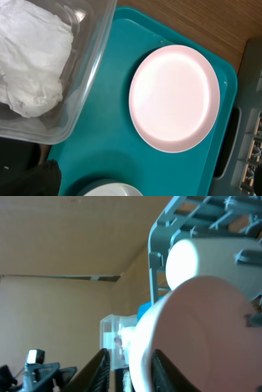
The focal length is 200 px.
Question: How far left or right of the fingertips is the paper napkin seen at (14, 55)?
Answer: 0.165m left

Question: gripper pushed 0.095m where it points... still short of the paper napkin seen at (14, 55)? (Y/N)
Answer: Y

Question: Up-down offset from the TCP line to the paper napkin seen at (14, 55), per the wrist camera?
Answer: 0.015m up

